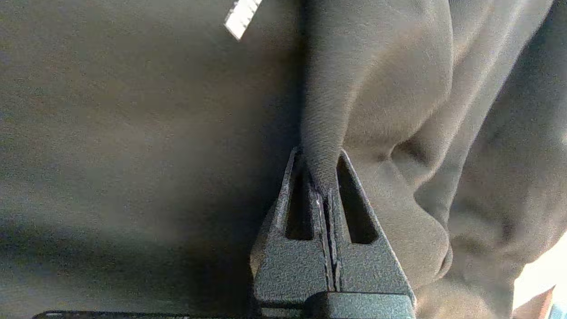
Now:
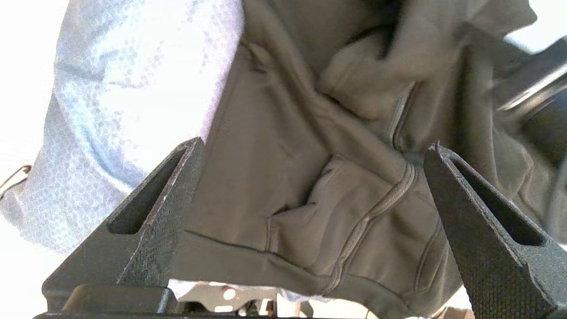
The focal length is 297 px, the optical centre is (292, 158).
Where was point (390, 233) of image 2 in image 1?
out of view
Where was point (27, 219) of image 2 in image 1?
out of view
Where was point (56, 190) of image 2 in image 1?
out of view
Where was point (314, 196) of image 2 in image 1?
out of view
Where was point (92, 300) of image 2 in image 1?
on the gripper
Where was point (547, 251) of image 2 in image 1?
on the gripper
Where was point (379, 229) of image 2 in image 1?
out of view
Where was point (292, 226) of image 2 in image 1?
out of view
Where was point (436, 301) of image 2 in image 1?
out of view
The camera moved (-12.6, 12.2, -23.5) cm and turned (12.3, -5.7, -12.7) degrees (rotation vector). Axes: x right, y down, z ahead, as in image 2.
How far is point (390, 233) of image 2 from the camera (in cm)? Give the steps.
In image 1: out of view, so can't triangulate
Estimated depth ~ 41.3 cm
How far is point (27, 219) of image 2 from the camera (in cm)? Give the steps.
In image 1: out of view, so can't triangulate
Estimated depth ~ 31.9 cm
